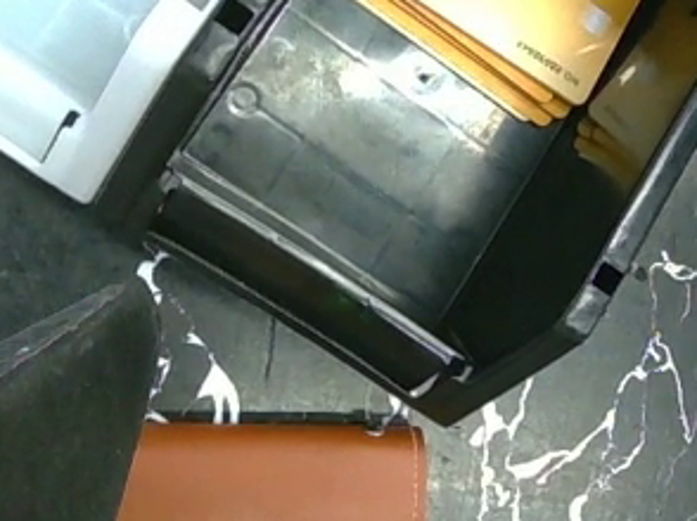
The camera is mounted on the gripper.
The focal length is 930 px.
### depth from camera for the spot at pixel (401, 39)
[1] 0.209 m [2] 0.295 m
2

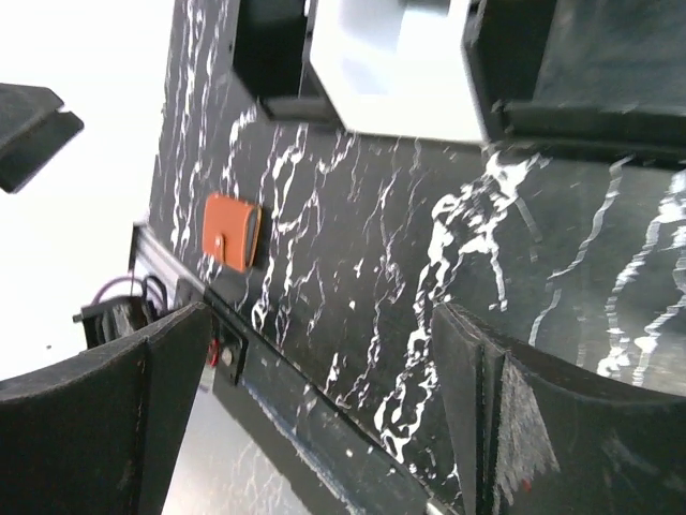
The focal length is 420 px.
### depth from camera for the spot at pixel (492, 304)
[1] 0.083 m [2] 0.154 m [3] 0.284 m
3

